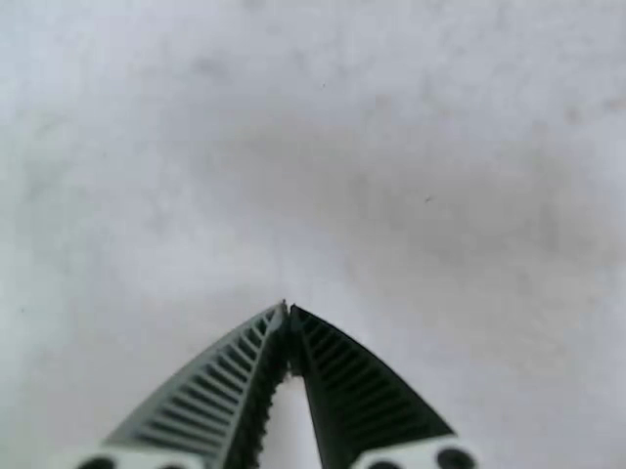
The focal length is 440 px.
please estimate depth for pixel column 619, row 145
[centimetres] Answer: approximately 13.7 centimetres
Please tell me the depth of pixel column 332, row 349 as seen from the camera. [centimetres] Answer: approximately 10.7 centimetres
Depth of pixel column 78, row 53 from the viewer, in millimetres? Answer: approximately 166 millimetres
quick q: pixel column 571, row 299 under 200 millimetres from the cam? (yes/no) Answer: yes
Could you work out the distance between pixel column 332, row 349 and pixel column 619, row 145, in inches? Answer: approximately 4.3 inches
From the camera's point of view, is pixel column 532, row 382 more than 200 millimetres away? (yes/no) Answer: no
